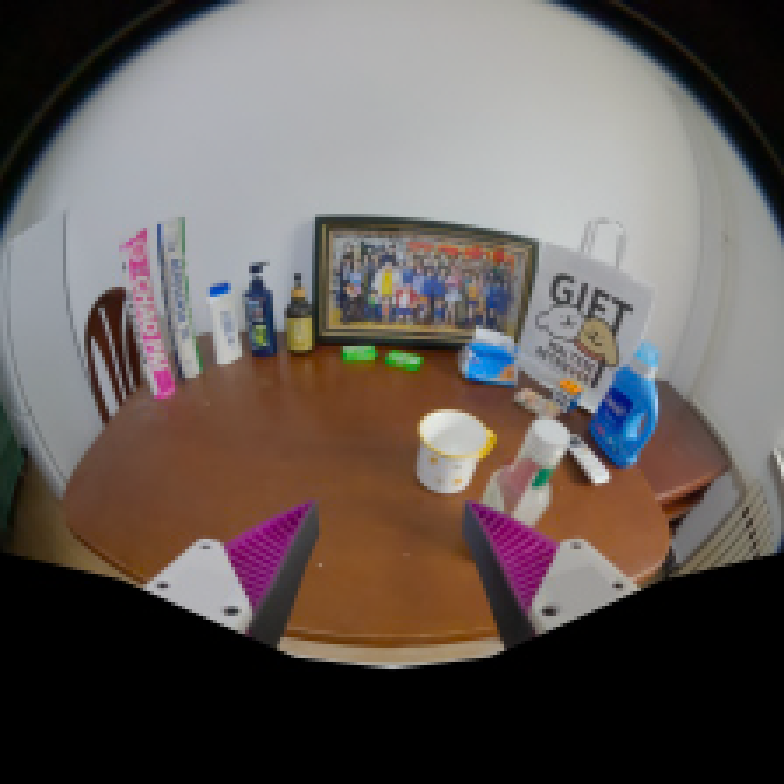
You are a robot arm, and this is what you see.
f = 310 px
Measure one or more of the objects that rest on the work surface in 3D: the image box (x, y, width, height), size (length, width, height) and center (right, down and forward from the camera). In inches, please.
clear bottle with white cap: [483, 420, 87, 105]; [2.5, 1.7, 8.0]; [5.0, 4.9, 11.5] in
white mug: [416, 410, 81, 84]; [4.0, 3.8, 3.5]; [3.4, 3.6, 17.2] in

